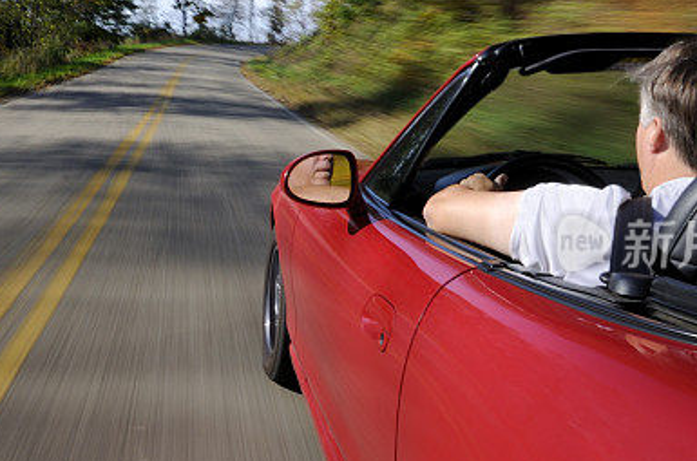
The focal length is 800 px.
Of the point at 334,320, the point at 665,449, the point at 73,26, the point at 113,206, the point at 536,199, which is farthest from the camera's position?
the point at 73,26

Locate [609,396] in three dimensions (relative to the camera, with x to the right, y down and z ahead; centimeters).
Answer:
(36, 23, 118)

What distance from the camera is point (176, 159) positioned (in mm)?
10694

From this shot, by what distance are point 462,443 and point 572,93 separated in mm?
11055

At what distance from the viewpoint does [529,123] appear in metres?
12.3

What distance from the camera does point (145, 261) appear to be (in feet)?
18.9

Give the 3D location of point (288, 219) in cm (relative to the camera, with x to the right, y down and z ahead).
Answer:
(-26, -5, 337)

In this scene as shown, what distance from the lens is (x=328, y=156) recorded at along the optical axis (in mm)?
3029

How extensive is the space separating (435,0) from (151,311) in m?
15.1

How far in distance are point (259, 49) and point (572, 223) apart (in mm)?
68220

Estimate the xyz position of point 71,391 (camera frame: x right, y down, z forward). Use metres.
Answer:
(-1.25, 0.73, 3.47)

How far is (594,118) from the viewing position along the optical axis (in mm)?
11145

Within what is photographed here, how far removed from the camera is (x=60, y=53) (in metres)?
32.9

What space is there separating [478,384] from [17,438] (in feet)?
7.40

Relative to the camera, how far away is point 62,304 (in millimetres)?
4646

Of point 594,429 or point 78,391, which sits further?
point 78,391

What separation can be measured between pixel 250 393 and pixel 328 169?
1.24 m

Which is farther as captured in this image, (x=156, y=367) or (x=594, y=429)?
(x=156, y=367)

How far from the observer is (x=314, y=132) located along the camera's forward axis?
586 inches

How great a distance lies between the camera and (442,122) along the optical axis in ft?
7.49

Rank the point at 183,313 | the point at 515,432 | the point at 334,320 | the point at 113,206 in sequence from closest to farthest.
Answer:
1. the point at 515,432
2. the point at 334,320
3. the point at 183,313
4. the point at 113,206

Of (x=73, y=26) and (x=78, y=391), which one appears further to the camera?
(x=73, y=26)

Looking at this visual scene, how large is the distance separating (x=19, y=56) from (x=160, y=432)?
27.2 metres
